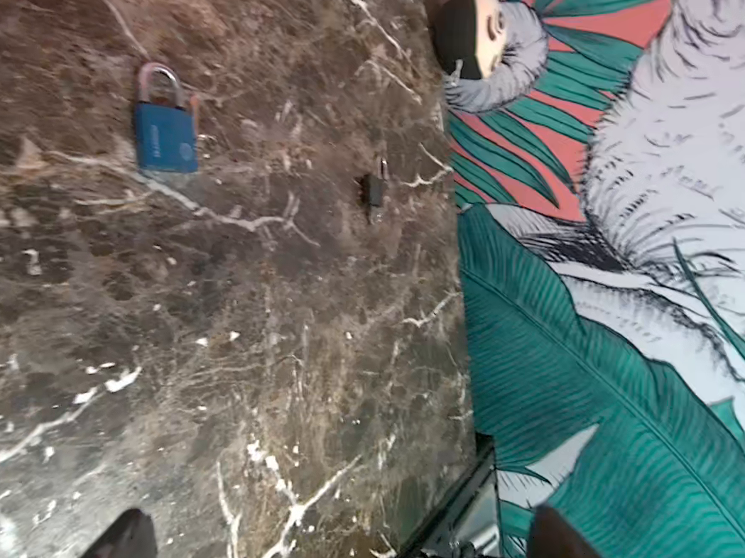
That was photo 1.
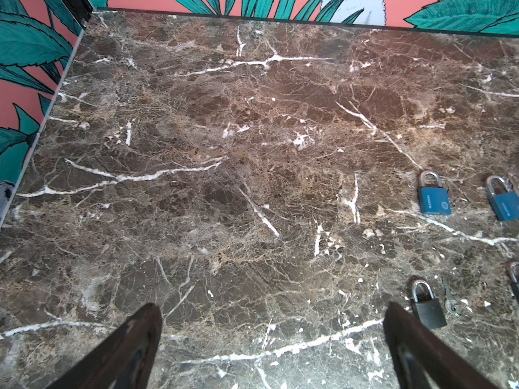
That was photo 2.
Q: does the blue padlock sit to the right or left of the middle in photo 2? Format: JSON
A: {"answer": "right"}
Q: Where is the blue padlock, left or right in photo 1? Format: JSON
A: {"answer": "left"}
